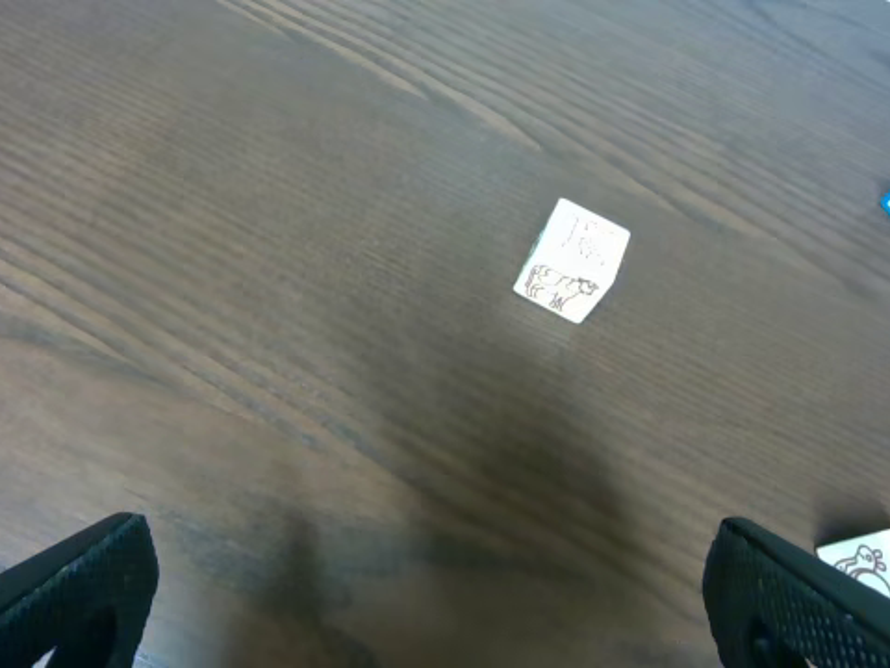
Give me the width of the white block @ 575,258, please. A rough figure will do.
It's about 3 cm across.

